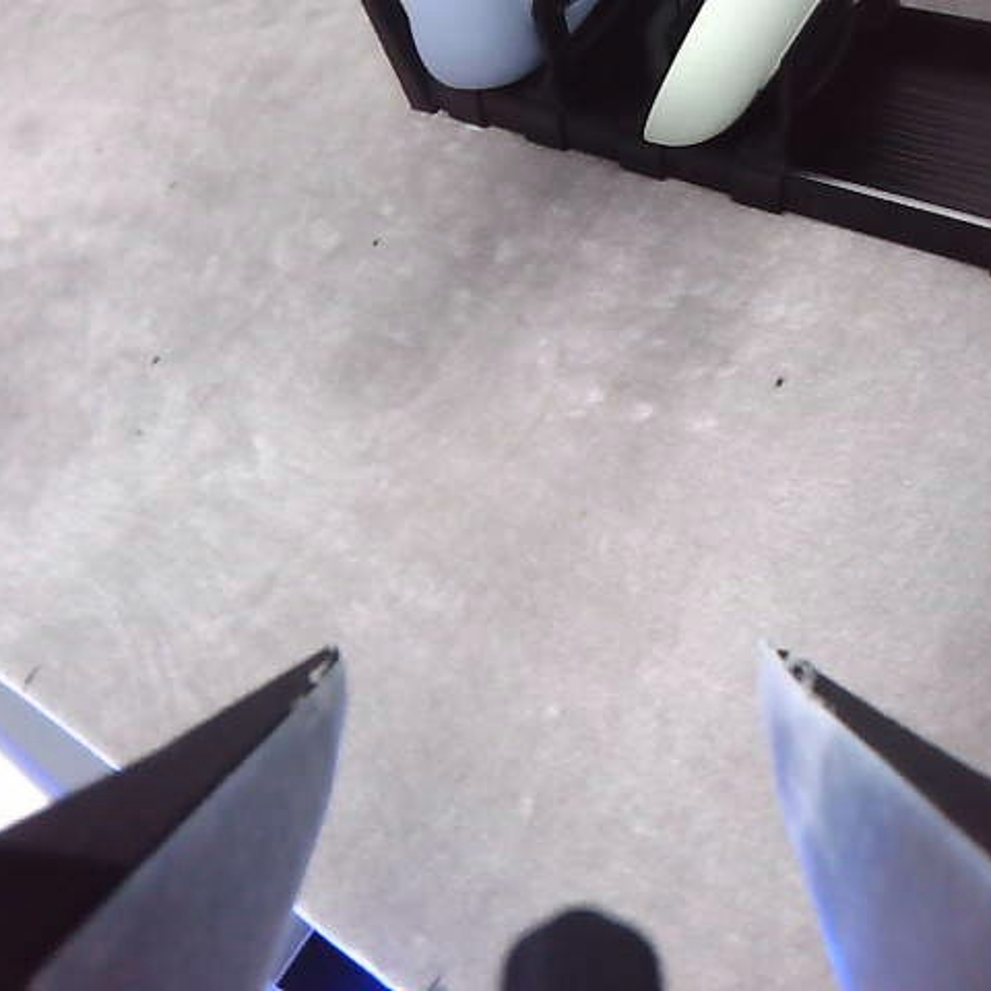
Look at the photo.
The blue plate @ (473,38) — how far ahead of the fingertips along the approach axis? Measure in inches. 12.7 in.
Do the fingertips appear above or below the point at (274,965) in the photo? Above.
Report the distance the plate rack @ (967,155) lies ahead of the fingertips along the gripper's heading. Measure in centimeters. 30.0 cm.
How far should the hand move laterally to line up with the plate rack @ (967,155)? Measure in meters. Right by 0.167 m.
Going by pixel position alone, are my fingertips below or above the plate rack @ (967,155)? Below.
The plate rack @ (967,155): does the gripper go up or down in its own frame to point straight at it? Up.
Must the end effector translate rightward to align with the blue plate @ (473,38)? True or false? False.
